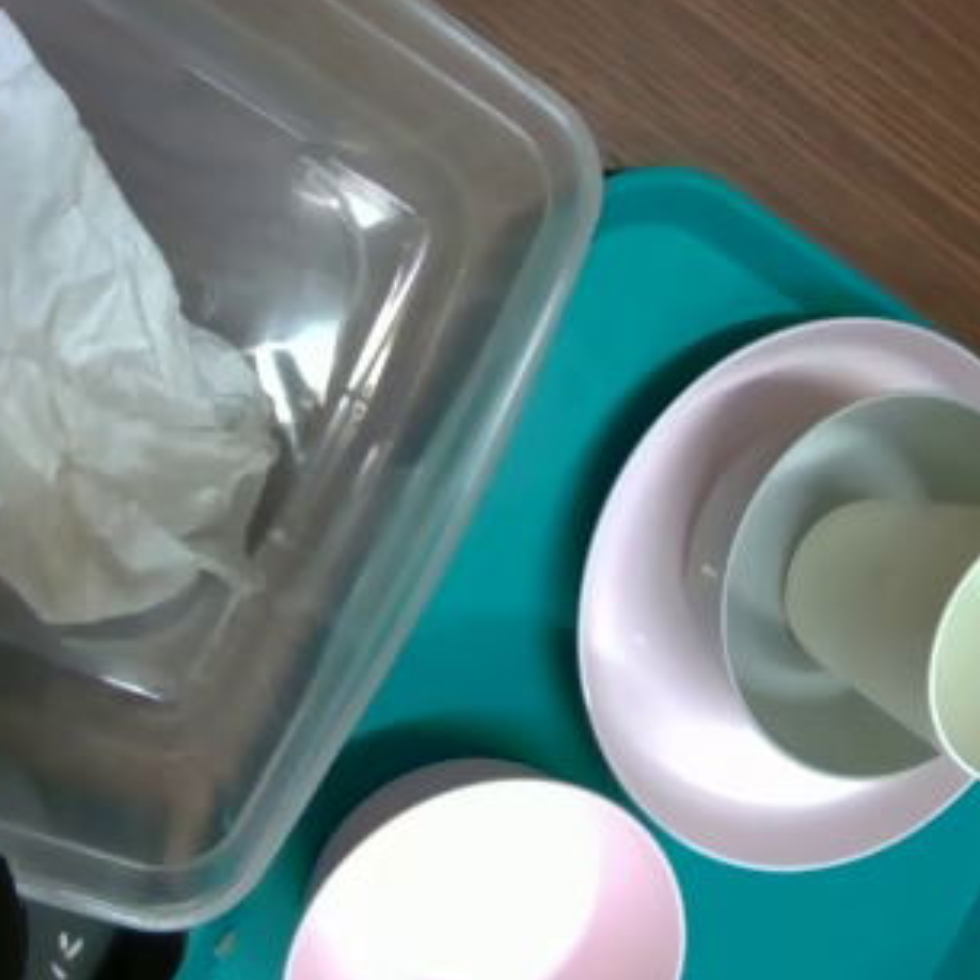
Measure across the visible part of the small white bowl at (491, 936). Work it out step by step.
True size: about 11.5 cm
Edges: (296, 936), (683, 936)
Apparent size = 683 - 296 = 387 px
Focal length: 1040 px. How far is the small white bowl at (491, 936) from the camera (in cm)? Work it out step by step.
Distance = focal length * true size / apparent size = 1040 * 11.5 / 387 = 30.9 cm
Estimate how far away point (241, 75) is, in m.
0.27
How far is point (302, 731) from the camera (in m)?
0.21
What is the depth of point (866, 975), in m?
0.41
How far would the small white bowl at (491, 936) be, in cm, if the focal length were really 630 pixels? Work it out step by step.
Distance = focal length * true size / apparent size = 630 * 11.5 / 387 = 18.7 cm
